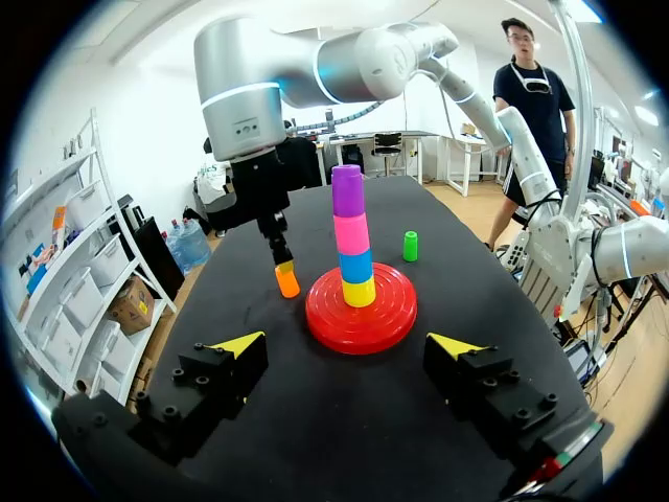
(1) If the green cylinder at <410, 253> were picked up and set down right beside the purple cylinder at <347, 177>, would it have moved mostly toward the camera or away from the camera? Format: JSON
Solution: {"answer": "toward the camera"}
(2) Would it be accurate to say the pink cylinder at <351, 234> is farther from the camera than the green cylinder at <410, 253>? Format: JSON
Solution: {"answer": "no"}
